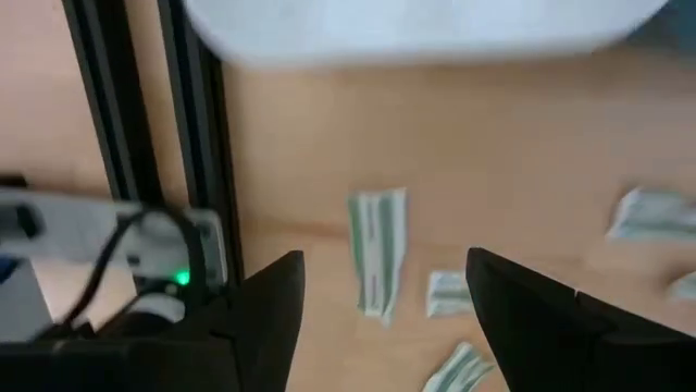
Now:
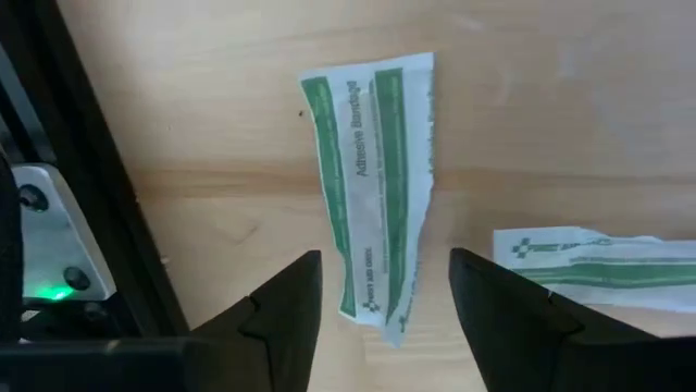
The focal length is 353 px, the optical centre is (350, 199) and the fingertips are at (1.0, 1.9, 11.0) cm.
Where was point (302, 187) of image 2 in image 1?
[340, 237]
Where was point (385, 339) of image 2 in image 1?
[378, 325]
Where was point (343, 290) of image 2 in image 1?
[359, 295]
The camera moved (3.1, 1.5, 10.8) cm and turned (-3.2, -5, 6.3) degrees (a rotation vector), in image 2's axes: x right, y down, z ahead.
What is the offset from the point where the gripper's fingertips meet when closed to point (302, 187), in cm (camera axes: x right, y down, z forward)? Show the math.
Same point in image 1: (340, 237)
Lens distortion: small
Corrected for the turn = (340, 237) rotated by (3.2, 5, -6.3) degrees = (374, 216)
Shift in x = 374 - 302 = 72 px
Pixels from centre = 374 - 350 = 24 px
Depth = (focal length * move right - pixels from centre * move ahead) / shift = (353 * 3.1 - 24 * 10.8) / 72 = (1094.3 - 259.2) / 72 = 835.1 / 72 = 11.6 cm
Right of the camera = (x - centre x) * depth / focal length = (302 - 350) * 11.6 / 353 = -1.6 cm
Down from the camera = (y - centre y) * depth / focal length = (187 - 199) * 11.6 / 353 = -0.4 cm
Offset = (right, down, depth) - fingertips = (-1.6, -0.4, 11.6) - (1.0, 1.9, 11.0) = (-2.6, -2.3, 0.6) cm
Between the fingers? no
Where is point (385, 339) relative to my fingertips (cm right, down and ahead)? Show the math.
Same point in image 1: (378, 325)
Lens distortion: small
Corrected for the turn = (378, 325) rotated by (3.2, 5, -6.3) degrees = (421, 299)
Shift in y = 299 - 339 = -40 px
Pixels from centre = 299 - 199 = 100 px
Depth = (focal length * move down - pixels from centre * move ahead) / shift = (353 * 1.5 - 100 * 10.8) / (-40) = (529.5 - 1080) / (-40) = -550.5 / (-40) = 13.8 cm
Right of the camera = (x - centre x) * depth / focal length = (385 - 350) * 13.8 / 353 = 1.4 cm
Down from the camera = (y - centre y) * depth / focal length = (339 - 199) * 13.8 / 353 = 5.5 cm
Offset = (right, down, depth) - fingertips = (1.4, 5.5, 13.8) - (1.0, 1.9, 11.0) = (0.4, 3.6, 2.8) cm
Between the fingers? no
